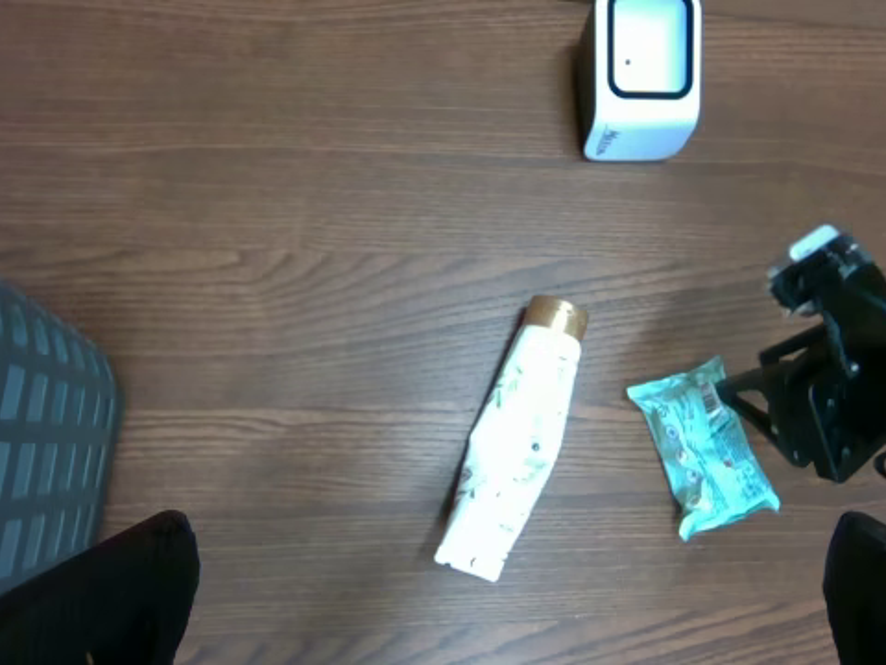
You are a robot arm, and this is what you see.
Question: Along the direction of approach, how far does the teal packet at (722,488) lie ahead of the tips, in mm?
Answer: roughly 299 millimetres

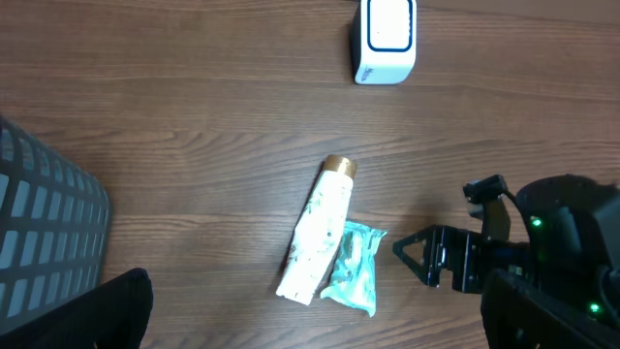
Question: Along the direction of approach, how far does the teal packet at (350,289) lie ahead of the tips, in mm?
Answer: roughly 245 millimetres

